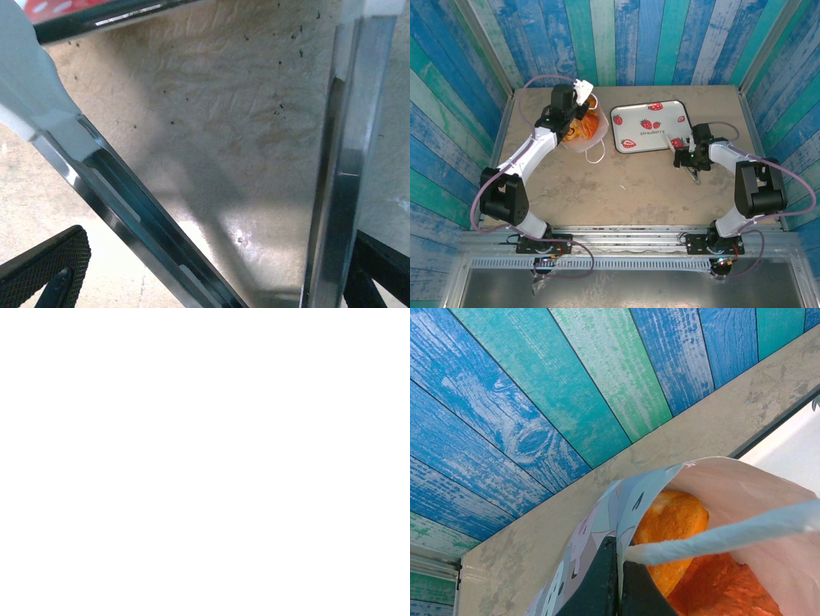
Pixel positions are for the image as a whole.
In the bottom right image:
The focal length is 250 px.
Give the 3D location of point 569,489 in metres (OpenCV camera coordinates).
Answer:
(-0.090, 0.053, 0.479)

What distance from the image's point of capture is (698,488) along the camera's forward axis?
16.1 centimetres

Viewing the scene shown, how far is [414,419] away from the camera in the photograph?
33.8cm

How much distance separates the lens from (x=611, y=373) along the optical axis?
39.3 centimetres

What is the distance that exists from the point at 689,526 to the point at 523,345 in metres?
0.309

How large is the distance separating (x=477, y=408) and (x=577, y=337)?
17.5cm

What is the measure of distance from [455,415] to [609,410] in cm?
23.3

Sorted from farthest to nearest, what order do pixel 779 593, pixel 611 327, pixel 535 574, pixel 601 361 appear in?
1. pixel 535 574
2. pixel 601 361
3. pixel 611 327
4. pixel 779 593

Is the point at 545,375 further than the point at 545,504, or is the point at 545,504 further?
the point at 545,504

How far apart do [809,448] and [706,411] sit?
166mm

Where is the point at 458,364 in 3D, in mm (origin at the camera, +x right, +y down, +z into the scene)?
(-201, -125, 316)

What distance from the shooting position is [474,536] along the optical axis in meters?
0.513

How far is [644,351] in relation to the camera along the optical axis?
38.6cm

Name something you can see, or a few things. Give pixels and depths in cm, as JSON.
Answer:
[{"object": "paper bag", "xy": [743, 494], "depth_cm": 14.9}, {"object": "plank wall", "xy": [539, 392], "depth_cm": 37.3}]

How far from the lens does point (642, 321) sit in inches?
14.07

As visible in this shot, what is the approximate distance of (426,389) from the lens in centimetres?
32.2

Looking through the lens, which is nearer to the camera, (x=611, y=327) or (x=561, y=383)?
(x=611, y=327)

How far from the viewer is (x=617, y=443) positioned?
48.3cm
